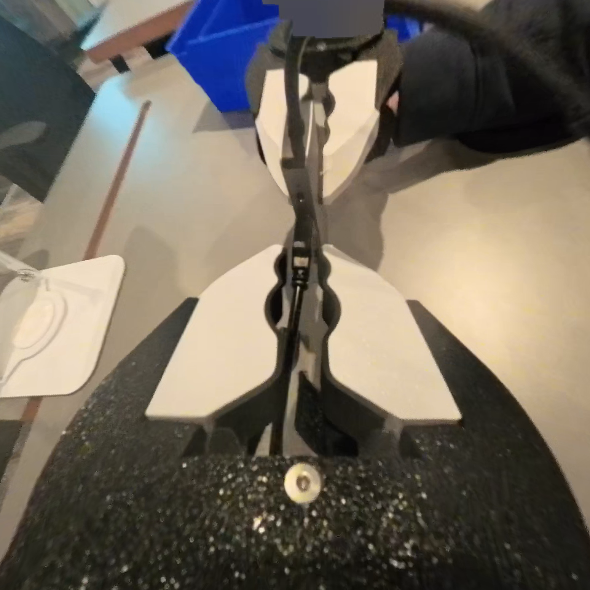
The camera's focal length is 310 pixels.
Prompt: Which is nearer to us in this shot, the point at [576, 203] or the point at [337, 325]?
Response: point at [337, 325]

Prompt: Which is nearer to us in this shot, the point at [276, 226] or the point at [434, 1]?
Response: point at [434, 1]

Prompt: Which is nearer to us in this shot, the point at [495, 177] or the point at [268, 181]?
Response: point at [495, 177]

Prompt: What's the distance from my viewpoint to the point at [79, 406]? [cm] Number only.
Response: 32.4

